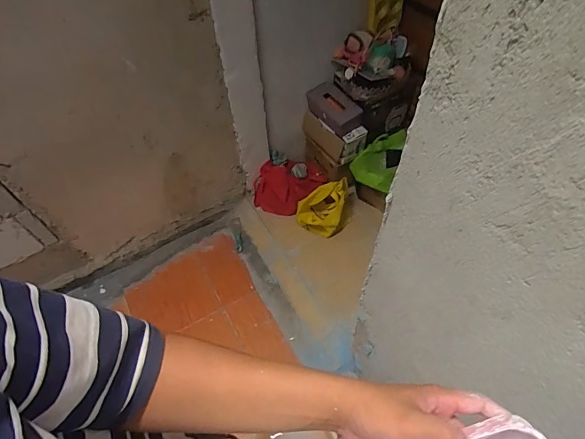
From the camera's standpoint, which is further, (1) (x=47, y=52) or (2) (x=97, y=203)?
(2) (x=97, y=203)

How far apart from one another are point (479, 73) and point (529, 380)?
0.46 m

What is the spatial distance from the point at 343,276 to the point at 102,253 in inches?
38.63

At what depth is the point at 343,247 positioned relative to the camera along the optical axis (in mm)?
1544

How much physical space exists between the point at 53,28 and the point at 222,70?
0.49m

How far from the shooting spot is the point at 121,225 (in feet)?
5.10

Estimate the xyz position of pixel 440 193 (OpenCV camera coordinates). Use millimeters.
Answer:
(221, -38, 561)

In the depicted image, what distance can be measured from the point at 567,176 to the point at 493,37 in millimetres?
160

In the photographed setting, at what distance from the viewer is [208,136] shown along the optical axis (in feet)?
4.94

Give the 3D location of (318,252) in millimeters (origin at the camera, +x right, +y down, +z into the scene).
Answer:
(111, 140, 1585)

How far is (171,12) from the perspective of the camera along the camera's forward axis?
991mm

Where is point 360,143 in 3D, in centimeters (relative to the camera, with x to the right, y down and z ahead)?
(29.5, -33.1, 163.9)

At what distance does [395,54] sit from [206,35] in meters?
0.78

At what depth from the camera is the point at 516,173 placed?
429 mm

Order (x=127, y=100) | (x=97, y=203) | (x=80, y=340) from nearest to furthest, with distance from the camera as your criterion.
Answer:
(x=80, y=340) < (x=127, y=100) < (x=97, y=203)

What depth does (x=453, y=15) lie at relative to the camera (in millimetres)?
414

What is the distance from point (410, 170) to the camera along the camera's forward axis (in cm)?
59.7

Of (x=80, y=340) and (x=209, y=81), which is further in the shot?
(x=209, y=81)

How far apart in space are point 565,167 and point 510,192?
7.5cm

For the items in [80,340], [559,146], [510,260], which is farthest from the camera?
[510,260]

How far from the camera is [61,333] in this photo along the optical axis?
11.63 inches

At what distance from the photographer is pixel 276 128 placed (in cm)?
176.1

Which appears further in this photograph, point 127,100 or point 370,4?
point 370,4
